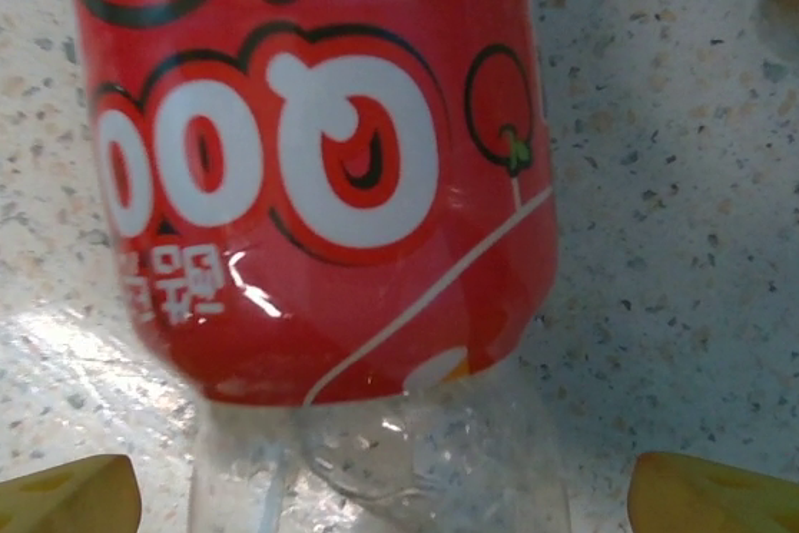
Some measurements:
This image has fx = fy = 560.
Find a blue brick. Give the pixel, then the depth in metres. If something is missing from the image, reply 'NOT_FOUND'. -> NOT_FOUND
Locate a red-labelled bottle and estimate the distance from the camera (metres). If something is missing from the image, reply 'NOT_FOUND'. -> (x=314, y=169), 0.052 m
